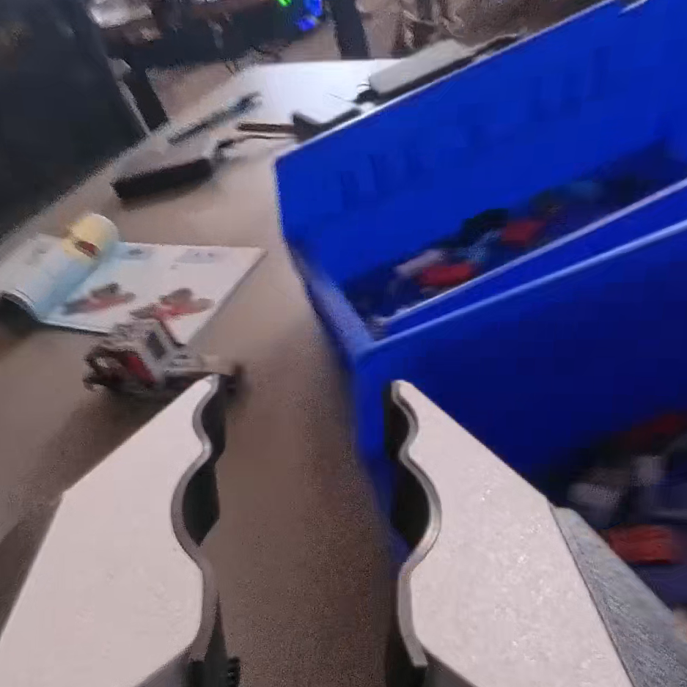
Question: Check if point (451, 579) is closer to camera than point (54, 445). Yes or no?
Answer: yes

Question: How far would I have to move to get from point (421, 218) to point (348, 612) in a straight line? (in cm) Digits only.
Answer: 29.7

Question: Estimate the distance between the camera and point (31, 591). (in cm) Digits only.
Answer: 7.1

Question: Give the depth of point (219, 346) relative to the camera. (in cm) Digits only.
Answer: 45.2

